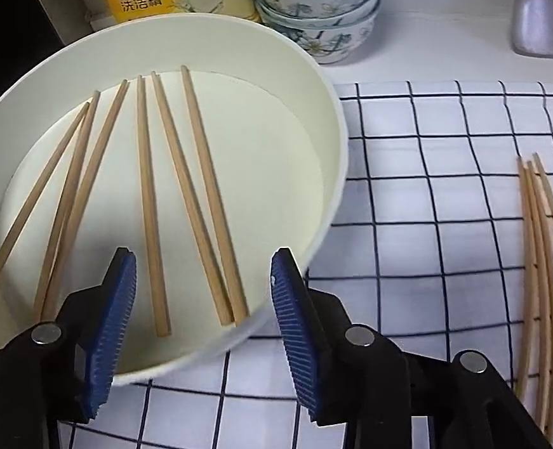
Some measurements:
distance from camera to the point at <407, 273>	25.2 cm.
farther from viewpoint the point at <197, 60> vs the point at <224, 188>	The point at <197, 60>.
Euclidean the point at <88, 130>–the point at <407, 273>	27.9 cm.
the point at <452, 425>–the point at <224, 188> distance	22.3 cm.
